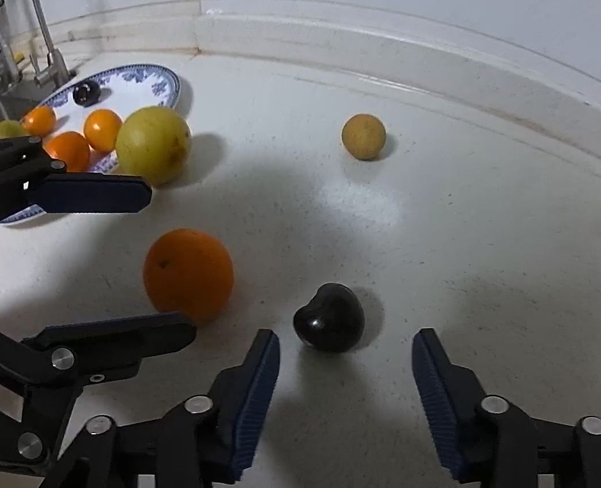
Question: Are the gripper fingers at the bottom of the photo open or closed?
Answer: The gripper fingers at the bottom are open.

Question: How far are the spot at pixel x=381, y=90 and the plate at x=157, y=81 from each other (millimeters)? Roughly is fine. Digits only.
Answer: 203

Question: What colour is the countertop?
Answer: The countertop is white.

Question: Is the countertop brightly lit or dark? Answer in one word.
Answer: Bright

Question: Does the dark plum at x=330, y=317 appear deeper in the image than the plate at x=157, y=81? (yes/no)
Answer: no

Question: Find the distance between the orange at x=187, y=274 and the camera. In millimeters, please. Roughly is fine. Digits only.
Answer: 134

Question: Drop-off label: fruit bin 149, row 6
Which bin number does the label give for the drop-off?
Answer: Fruit bin 149

